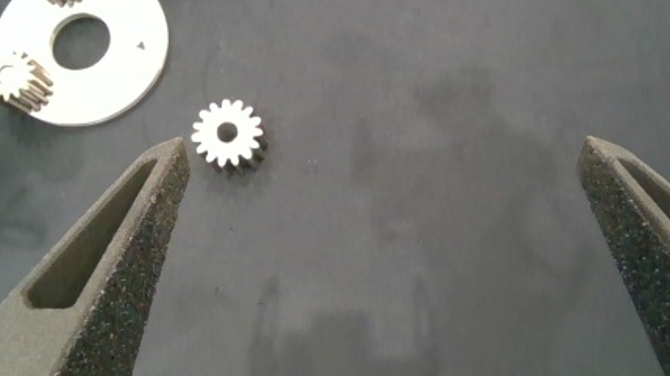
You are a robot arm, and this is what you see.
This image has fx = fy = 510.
How far off is point column 94, row 75 from whoever took this picture?
=> roughly 15.4 inches
Determine whether point column 77, row 144 is located at a distance greater than 10 inches from the camera. Return a boolean.
=> true
How far back from the lens is point column 392, row 290?
=> roughly 14.4 inches
Relative to the camera, is point column 592, row 8 nearer than point column 349, row 365? Return a boolean.
=> false
Estimate how far from the lens point column 300, row 164 is.
=> roughly 15.2 inches
Compute the norm of the vector from point column 592, row 8 to point column 300, row 164.
=> roughly 10.7 inches
How far away from the viewer does point column 319, row 161 sit?
=> roughly 15.2 inches
